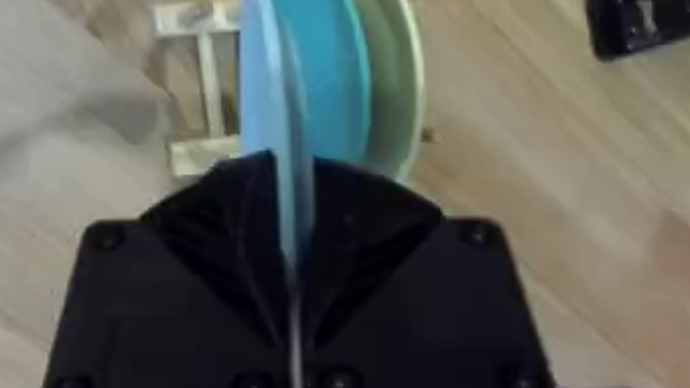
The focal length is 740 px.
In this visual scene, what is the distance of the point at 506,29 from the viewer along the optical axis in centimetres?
43.2

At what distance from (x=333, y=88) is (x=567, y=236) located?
0.750 feet

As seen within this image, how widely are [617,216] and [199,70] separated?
10.82 inches

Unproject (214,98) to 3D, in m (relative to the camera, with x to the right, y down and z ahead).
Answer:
(-0.066, -0.048, 0.365)

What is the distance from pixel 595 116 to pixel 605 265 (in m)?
0.092

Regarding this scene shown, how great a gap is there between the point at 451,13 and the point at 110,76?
0.629 ft

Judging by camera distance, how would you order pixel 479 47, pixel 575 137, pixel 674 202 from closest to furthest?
pixel 479 47
pixel 575 137
pixel 674 202

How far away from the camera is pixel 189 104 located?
37.0cm

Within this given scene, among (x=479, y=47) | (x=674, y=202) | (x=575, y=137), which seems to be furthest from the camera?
(x=674, y=202)

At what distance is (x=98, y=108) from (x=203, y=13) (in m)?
0.070

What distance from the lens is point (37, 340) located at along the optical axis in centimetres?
35.8

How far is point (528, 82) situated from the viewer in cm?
44.2

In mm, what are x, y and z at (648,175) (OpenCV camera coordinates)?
(189, -12, 482)

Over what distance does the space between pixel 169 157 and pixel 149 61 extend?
4.9 centimetres

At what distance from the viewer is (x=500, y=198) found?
0.444 meters

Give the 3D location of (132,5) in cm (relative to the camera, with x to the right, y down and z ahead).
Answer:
(-10.5, -9.3, 35.4)

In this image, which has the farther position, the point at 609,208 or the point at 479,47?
the point at 609,208

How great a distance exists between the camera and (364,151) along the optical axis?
0.924 ft

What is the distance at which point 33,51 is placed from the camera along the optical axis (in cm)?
34.0

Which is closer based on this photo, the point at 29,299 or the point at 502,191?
the point at 29,299

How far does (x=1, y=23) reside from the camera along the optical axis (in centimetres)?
33.3

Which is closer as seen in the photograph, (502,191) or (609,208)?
(502,191)

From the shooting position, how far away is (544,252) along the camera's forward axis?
0.460 meters
